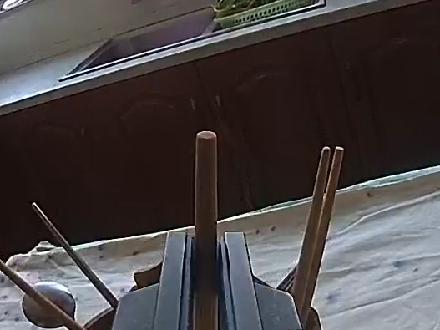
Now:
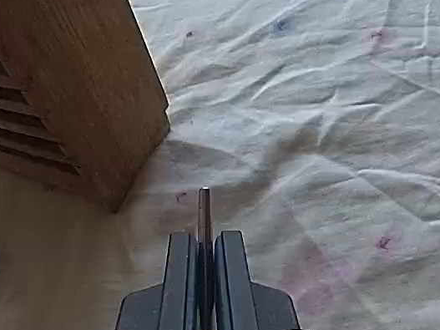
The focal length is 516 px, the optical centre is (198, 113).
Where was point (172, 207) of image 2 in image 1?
out of view
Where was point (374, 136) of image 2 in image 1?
out of view
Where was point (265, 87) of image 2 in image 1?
out of view
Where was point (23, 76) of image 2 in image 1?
out of view
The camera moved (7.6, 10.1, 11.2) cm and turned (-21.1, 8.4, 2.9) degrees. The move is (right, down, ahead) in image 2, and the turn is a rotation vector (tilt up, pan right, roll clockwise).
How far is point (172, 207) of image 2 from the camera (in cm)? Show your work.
Same point in image 1: out of view, so can't triangulate
Depth by eye ≈ 23.0 cm
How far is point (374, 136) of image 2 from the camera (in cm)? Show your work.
Same point in image 1: out of view, so can't triangulate
Depth by eye ≈ 22.3 cm
